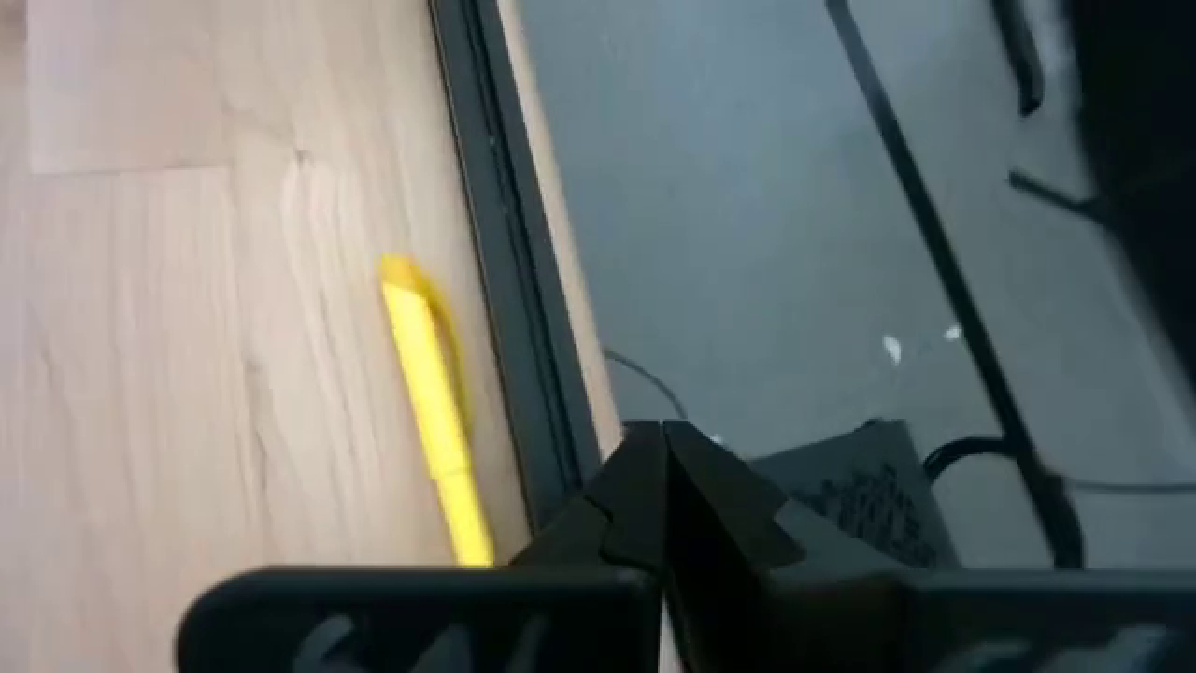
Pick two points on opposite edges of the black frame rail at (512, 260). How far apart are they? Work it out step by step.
True size ≈ 2.1 cm
Opposite edges: (481, 267), (554, 253)
Apparent size = √((554 - 481)² + (267 - 253)²) = 74 px
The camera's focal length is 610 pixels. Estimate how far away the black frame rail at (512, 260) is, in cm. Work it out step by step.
Depth = focal length × true size / apparent size = 610 × 2.1 / 74 = 17.3 cm
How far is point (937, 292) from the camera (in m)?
1.182
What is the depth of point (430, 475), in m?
0.162
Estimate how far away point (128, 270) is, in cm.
15.9
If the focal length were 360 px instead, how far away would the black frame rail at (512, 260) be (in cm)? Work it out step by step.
Depth = focal length × true size / apparent size = 360 × 2.1 / 74 = 10.2 cm
